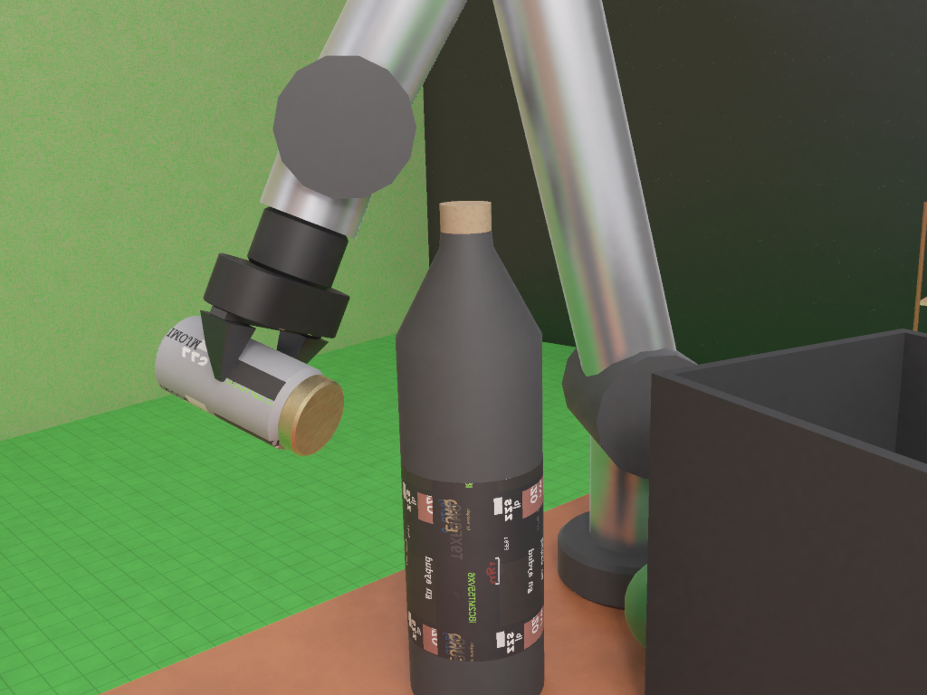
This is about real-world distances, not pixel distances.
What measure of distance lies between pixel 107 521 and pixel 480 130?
235.0 cm

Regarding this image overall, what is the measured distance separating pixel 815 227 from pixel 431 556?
9.813ft

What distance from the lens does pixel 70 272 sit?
10.296 feet

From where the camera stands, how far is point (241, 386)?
2.176 ft

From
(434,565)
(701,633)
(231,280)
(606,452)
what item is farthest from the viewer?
(606,452)

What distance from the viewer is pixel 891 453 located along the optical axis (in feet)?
1.35

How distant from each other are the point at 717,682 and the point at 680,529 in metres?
0.08

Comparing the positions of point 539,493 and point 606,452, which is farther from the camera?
point 606,452

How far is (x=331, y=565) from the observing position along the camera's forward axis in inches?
84.88

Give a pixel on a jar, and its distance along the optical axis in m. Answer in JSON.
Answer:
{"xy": [253, 390], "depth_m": 0.659}

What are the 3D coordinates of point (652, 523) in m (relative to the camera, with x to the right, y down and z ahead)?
(0.108, 0.101, 0.561)

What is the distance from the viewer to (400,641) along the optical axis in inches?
27.31

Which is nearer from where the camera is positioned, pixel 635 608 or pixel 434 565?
pixel 434 565

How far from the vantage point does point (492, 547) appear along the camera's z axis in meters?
0.58

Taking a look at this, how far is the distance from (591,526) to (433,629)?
206 mm

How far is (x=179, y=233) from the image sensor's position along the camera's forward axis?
11.245ft

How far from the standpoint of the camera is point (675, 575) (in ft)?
1.80

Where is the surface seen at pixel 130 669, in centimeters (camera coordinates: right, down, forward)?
(-60.1, 58.1, 177.3)
